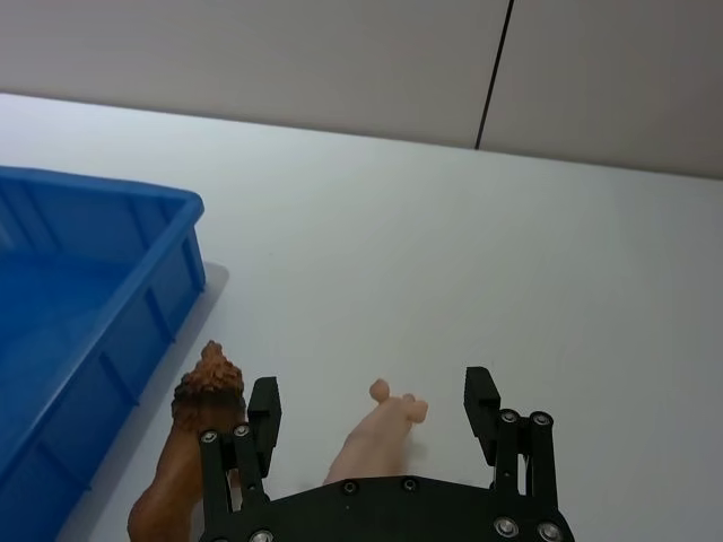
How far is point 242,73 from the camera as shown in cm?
48.7

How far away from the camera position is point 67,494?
0.214m

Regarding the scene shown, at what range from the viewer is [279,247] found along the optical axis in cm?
36.7

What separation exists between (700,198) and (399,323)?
34.2 centimetres

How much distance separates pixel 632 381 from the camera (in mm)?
291

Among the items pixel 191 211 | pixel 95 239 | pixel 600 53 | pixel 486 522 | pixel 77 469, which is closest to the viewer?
pixel 486 522

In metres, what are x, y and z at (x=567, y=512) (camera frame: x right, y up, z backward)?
(0.109, -0.127, -0.232)

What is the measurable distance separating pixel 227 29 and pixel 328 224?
0.246 metres

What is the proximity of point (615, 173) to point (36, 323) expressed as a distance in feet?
1.716

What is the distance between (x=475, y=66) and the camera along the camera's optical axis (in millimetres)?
438

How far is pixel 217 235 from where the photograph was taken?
1.226 feet

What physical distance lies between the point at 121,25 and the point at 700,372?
0.616 metres

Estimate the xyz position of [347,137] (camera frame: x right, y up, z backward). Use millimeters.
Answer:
(-14, 149, -493)

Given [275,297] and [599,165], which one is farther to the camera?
[599,165]

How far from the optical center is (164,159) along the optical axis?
44.9 cm

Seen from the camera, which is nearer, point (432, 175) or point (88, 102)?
point (432, 175)

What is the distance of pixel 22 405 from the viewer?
0.839ft

